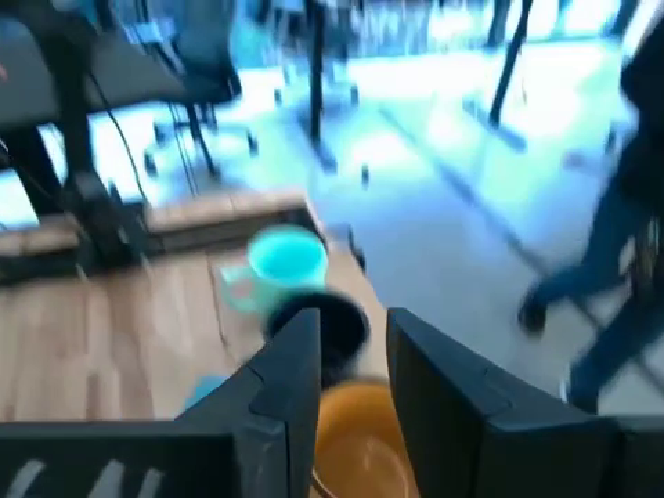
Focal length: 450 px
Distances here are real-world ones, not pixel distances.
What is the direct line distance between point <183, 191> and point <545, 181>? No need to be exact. About 2.19 meters.
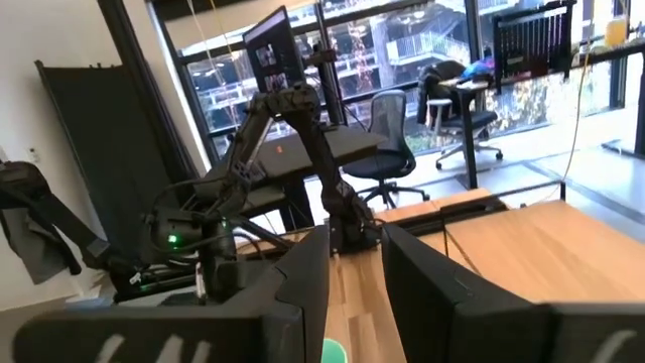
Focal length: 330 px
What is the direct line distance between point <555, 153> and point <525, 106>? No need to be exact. About 0.83 meters.
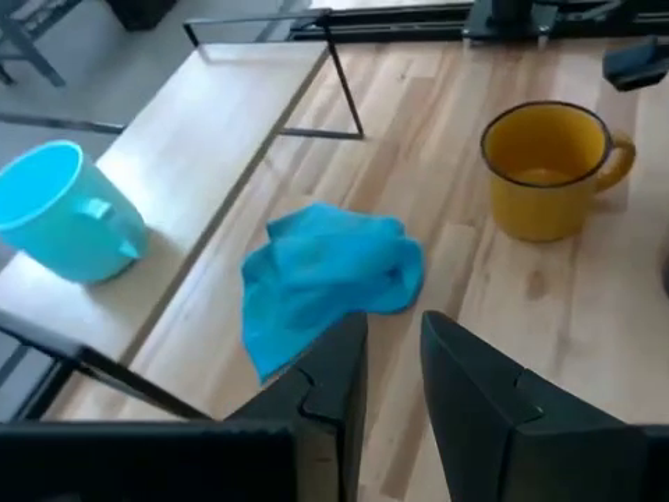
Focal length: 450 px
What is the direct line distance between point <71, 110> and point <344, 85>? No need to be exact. About 3.00 meters.
